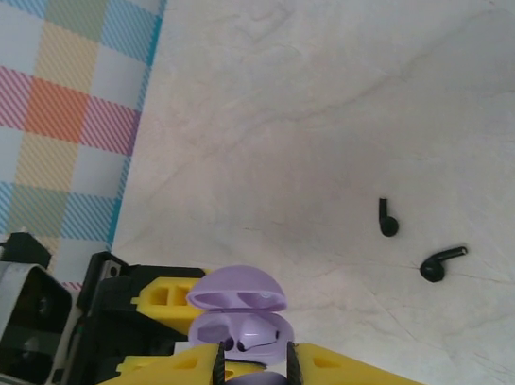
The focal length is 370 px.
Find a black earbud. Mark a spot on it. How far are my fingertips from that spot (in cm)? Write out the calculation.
Where the fingertips would meet: at (255, 362), depth: about 9.3 cm
Black earbud: at (431, 269), depth: about 25.0 cm
Forward = object depth - fingertip depth = 25.0 - 9.3 = 15.7 cm
Right of the fingertips: about 12.2 cm
Down from the fingertips: about -0.4 cm
Total distance = sqrt(forward^2 + right^2 + down^2) = sqrt(15.7^2 + 12.2^2 + (-0.4)^2) = 19.9 cm
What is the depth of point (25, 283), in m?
0.139
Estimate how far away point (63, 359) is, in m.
0.185
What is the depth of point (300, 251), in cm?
34.8
